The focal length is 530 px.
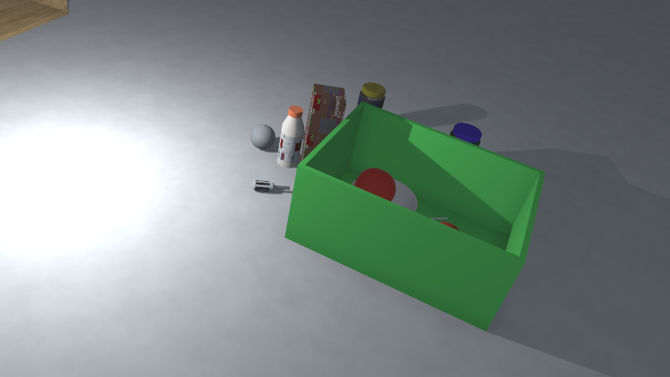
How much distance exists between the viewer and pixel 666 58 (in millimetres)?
2380

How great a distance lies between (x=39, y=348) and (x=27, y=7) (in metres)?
1.211

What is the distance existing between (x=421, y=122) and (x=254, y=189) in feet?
1.920

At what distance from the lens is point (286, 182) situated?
1.153m

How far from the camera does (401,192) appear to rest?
1.135 m

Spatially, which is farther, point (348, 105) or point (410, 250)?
point (348, 105)

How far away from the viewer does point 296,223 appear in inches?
38.83

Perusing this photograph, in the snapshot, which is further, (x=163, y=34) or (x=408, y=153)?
(x=163, y=34)

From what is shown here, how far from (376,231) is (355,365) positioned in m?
0.223

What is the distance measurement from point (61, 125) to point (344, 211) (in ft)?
2.235

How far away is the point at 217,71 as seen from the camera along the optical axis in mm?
1496

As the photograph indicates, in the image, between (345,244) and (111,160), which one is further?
(111,160)

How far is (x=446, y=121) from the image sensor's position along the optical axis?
151.4 cm

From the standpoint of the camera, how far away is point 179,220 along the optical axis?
39.44 inches

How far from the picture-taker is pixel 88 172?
106.0 cm

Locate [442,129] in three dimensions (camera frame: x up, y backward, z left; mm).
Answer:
(162, -1472, -295)

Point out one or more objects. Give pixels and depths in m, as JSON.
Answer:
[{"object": "bottle", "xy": [291, 138], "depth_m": 1.150}, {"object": "screwdriver", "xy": [267, 186], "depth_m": 1.104}, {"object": "ball", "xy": [262, 136], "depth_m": 1.197}]

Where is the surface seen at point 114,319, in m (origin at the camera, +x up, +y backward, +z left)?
(-0.197, -0.808, 0.334)
